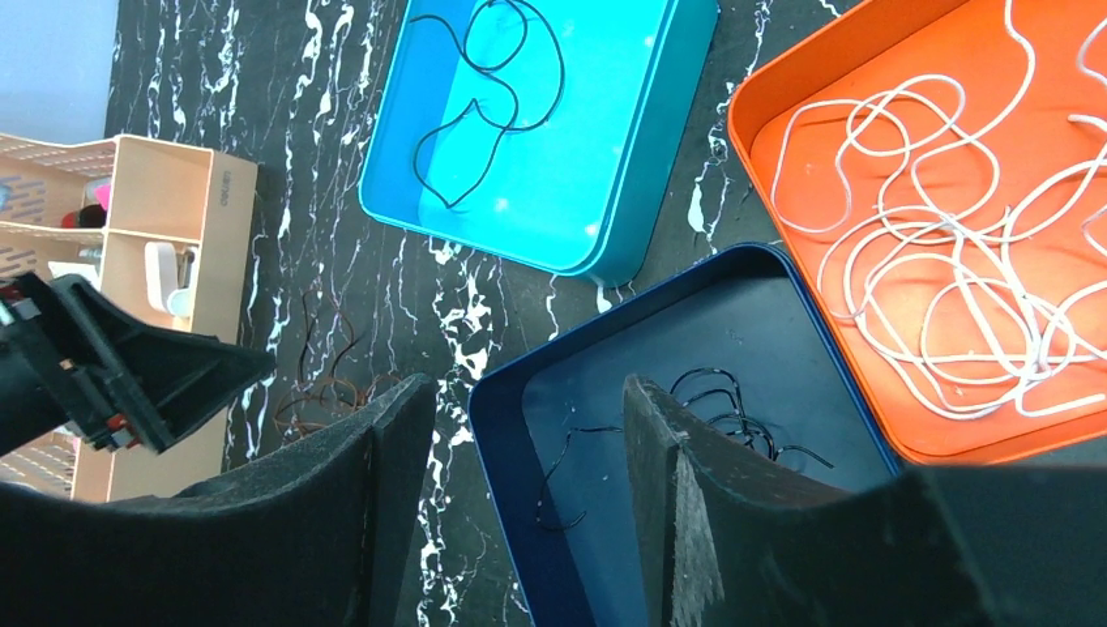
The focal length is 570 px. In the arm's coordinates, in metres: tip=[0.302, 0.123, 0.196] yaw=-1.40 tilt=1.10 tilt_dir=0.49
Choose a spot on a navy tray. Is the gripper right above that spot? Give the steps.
Navy tray: pixel (727, 316)
Where the gripper would land: (711, 388)
Error right in the picture ≈ 0.011 m
Error up in the picture ≈ 0.038 m
Picture right, in the arm's axes = (cos(yaw), sin(yaw)) = (cos(-1.40), sin(-1.40)) = (0.170, -0.985)
Picture up, in the arm's axes = (-sin(yaw), cos(yaw)) = (0.985, 0.170)
Move = error right × picture right + error up × picture up = 0.011 × (0.170, -0.985) + 0.038 × (0.985, 0.170) = (0.039, -0.004) m
New position = tip + move = (0.302, 0.123) + (0.039, -0.004) = (0.341, 0.119) m
Distance to move = √(0.039² + (-0.004)²) = 0.039 m
Lined up (within 0.02 m)? 0.039 ≥ 0.02, so no
